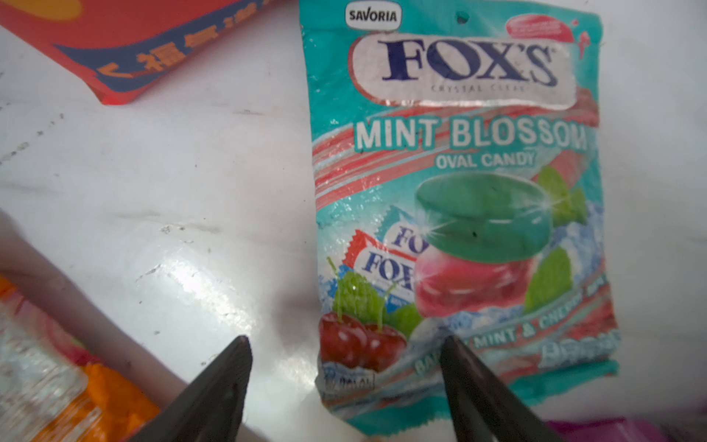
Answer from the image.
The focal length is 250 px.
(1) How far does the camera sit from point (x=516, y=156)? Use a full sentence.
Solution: The scene depth at point (x=516, y=156) is 3.7 inches.
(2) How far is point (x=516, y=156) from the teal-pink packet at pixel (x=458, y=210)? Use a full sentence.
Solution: Measured point to point, point (x=516, y=156) and the teal-pink packet at pixel (x=458, y=210) are 1.2 inches apart.
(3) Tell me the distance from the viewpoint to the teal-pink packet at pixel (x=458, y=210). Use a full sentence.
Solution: The camera is separated from the teal-pink packet at pixel (x=458, y=210) by 3.5 inches.
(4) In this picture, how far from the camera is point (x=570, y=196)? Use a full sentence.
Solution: Point (x=570, y=196) appears at a camera distance of 3.8 inches.
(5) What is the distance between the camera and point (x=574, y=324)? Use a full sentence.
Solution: The photo places point (x=574, y=324) at a depth of 3.8 inches.
